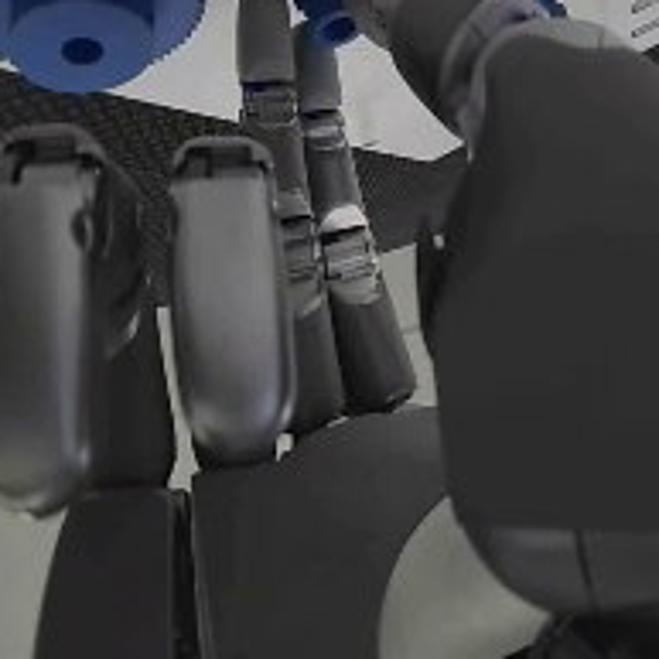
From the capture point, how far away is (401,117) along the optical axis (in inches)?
9.80

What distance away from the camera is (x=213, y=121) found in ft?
0.689

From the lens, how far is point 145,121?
19.6 cm

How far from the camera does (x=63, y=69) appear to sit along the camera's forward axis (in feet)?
0.317

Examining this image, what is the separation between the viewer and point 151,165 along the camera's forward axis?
24.3 centimetres

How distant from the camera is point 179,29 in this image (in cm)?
11.0

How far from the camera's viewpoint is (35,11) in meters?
0.076

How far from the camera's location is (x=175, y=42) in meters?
0.116

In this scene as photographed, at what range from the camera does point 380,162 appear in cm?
33.7
